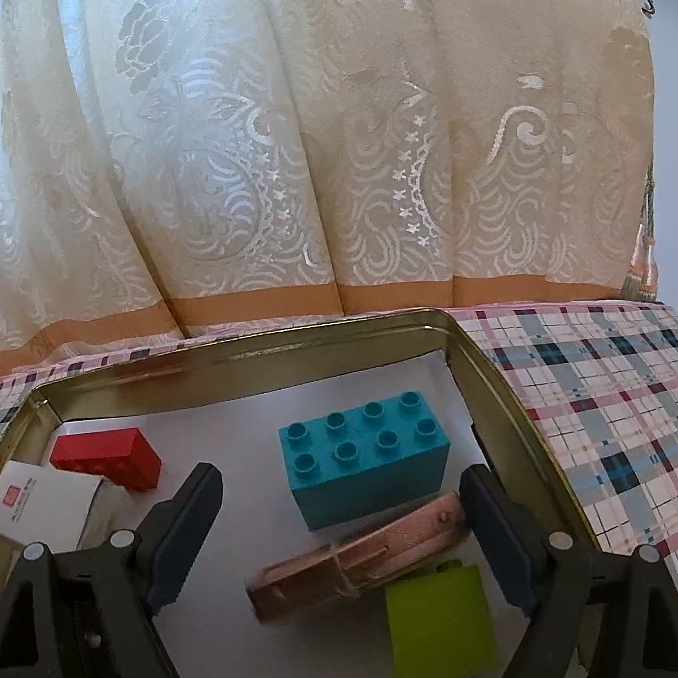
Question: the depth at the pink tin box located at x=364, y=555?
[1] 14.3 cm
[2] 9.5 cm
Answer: 2

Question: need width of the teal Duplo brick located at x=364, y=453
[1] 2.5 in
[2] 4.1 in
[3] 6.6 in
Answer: 1

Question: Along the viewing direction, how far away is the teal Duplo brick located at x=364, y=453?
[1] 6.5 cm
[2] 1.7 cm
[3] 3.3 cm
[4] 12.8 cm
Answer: 4

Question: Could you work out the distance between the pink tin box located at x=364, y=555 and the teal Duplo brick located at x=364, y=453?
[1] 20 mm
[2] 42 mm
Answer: 2

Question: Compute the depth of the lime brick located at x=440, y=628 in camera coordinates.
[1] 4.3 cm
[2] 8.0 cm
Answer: 2

